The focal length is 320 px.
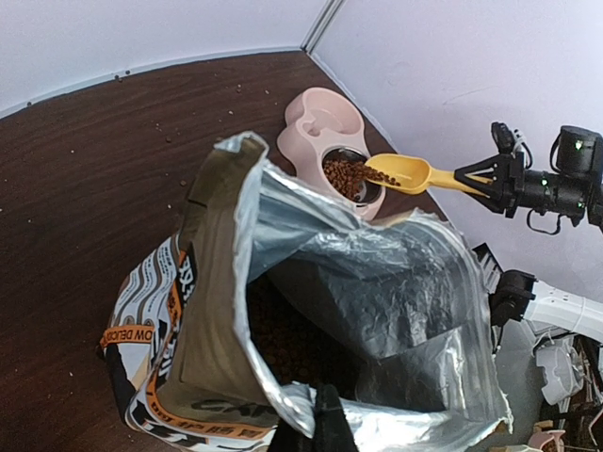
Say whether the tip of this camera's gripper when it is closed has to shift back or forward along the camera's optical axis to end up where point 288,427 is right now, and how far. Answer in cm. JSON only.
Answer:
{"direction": "back", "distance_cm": 2.5}

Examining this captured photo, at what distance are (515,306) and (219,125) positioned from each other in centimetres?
59.7

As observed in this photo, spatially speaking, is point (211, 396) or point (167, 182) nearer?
point (211, 396)

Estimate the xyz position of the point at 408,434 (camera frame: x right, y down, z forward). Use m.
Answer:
(0.043, 0.087, 0.115)

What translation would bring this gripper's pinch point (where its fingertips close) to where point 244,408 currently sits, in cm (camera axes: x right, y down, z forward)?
(-2.4, 0.7, 0.4)

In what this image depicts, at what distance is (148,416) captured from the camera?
0.118 meters

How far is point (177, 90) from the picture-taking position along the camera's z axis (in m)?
0.499

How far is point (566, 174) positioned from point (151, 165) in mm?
587

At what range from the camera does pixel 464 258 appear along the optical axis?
162 mm

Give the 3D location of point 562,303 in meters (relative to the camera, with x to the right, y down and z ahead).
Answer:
(0.430, 0.116, 0.412)

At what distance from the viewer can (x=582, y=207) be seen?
12.86 inches

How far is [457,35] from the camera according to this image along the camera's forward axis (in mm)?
531

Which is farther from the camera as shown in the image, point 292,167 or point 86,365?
point 292,167

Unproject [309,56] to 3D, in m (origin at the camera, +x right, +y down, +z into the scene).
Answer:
(0.000, -0.467, 0.741)

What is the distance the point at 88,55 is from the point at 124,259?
1.208 feet

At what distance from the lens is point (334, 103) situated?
0.617 m

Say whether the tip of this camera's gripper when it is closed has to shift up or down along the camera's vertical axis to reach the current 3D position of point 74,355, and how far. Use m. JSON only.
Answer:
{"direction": "down", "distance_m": 0.081}

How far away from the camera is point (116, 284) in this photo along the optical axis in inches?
12.95

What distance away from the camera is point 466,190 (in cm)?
42.7

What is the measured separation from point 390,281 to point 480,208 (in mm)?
626

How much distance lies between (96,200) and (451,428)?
1.469ft

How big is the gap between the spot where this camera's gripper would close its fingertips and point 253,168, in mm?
76

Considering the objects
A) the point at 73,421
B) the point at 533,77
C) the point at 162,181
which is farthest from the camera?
the point at 533,77

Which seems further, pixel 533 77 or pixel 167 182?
pixel 533 77

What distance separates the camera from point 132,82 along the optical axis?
1.516ft

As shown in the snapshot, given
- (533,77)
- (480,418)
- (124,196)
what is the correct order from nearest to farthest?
(480,418) < (124,196) < (533,77)

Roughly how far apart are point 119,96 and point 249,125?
0.789 feet
